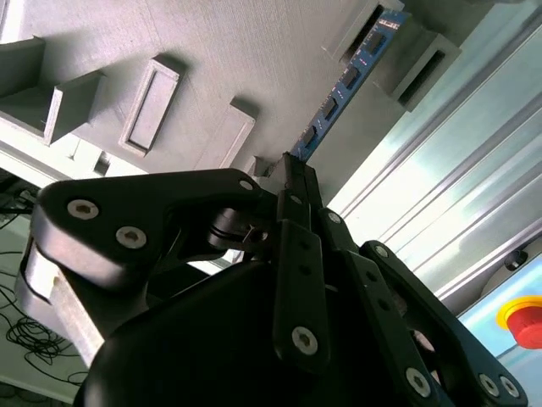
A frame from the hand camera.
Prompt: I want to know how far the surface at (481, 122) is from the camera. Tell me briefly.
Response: That's 7.9 inches.

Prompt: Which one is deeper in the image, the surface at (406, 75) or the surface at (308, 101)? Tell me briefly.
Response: The surface at (308, 101).

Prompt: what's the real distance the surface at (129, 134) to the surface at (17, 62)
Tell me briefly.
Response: ~2.5 inches

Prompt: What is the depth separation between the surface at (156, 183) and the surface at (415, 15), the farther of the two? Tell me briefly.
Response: Something like 3.0 inches.

